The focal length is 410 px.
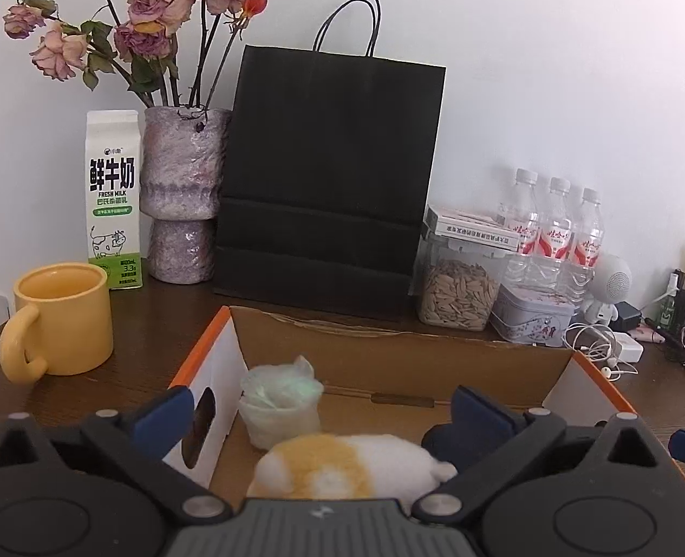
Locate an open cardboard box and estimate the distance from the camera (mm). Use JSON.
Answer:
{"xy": [400, 347], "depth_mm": 336}

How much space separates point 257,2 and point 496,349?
39.2cm

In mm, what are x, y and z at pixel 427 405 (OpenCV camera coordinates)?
(78, 114, 348)

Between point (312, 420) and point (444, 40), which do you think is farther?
point (444, 40)

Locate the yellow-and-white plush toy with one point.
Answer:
(341, 464)

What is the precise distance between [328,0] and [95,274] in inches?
19.35

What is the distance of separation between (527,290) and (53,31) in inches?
27.52

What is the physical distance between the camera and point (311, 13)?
50.5 centimetres

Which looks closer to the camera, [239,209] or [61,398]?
[61,398]

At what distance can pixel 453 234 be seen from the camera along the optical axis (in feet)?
1.420

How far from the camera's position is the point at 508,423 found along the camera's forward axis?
0.097 metres

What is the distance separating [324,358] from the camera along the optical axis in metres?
0.340

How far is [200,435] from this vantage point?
0.752 feet

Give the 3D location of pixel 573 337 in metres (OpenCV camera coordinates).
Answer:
(0.347, 0.086, 0.532)

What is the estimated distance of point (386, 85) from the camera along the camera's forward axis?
44.4 cm

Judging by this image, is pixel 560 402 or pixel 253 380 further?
pixel 560 402

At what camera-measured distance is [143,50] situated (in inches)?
14.21

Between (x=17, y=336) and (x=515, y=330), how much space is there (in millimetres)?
550

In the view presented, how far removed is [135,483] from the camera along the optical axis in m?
0.061

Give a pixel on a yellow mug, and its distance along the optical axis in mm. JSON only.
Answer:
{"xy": [60, 320], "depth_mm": 275}
